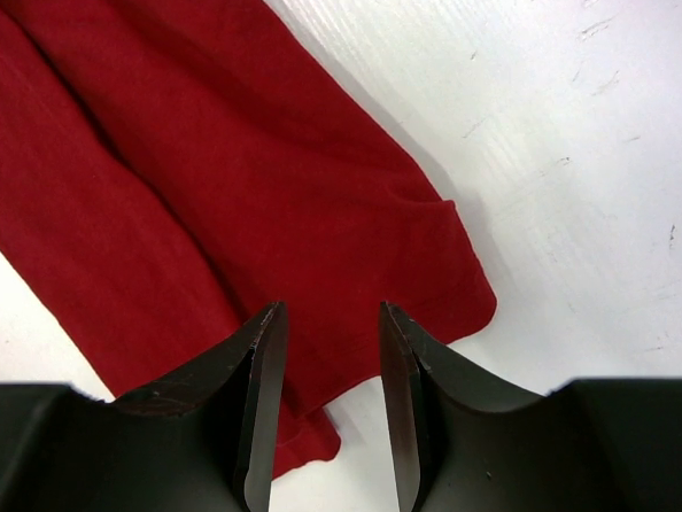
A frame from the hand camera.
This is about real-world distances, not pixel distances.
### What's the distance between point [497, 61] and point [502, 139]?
1.2 in

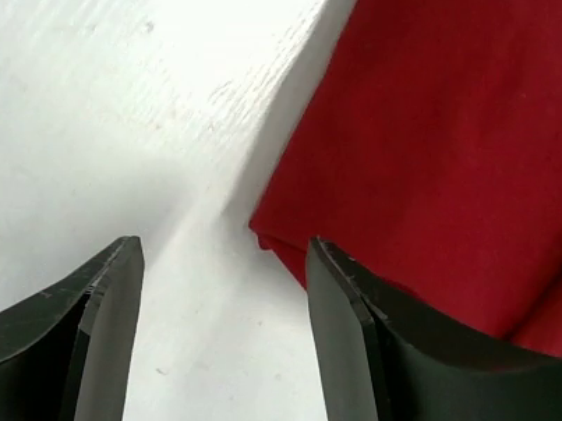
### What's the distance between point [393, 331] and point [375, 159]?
5.1 in

